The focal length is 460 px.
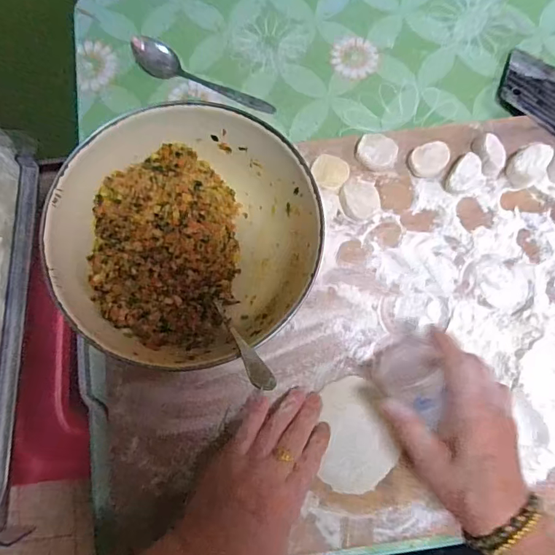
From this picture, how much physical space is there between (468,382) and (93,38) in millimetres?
496

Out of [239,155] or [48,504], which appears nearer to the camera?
[239,155]

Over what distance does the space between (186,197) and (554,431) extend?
35.4 centimetres

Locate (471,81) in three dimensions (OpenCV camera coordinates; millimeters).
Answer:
(203, -205, 485)

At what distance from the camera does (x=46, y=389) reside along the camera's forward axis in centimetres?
50.8

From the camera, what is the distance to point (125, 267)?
1.207ft

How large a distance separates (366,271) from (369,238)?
0.104ft

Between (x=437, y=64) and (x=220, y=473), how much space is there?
1.474 ft

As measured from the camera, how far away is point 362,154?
437mm

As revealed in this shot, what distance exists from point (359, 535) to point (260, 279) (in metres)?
0.225

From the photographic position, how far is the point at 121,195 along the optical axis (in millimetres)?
378

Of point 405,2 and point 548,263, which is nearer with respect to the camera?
point 548,263

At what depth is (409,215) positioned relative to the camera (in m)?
0.432

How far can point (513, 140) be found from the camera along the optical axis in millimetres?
459

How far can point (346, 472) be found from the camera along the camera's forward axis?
38.2 centimetres

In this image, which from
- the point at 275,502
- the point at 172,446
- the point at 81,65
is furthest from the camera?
the point at 81,65

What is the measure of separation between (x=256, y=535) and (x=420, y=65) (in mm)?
465

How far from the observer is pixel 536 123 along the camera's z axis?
45.4 centimetres

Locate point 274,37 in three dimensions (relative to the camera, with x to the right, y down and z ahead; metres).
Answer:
(-0.003, -0.256, 0.495)

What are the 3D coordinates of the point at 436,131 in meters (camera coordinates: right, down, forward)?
(0.155, -0.143, 0.453)

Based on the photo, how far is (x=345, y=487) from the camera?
37.9 cm

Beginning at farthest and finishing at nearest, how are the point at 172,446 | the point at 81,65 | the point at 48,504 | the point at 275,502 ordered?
the point at 48,504 → the point at 81,65 → the point at 172,446 → the point at 275,502

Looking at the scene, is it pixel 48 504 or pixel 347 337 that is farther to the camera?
pixel 48 504
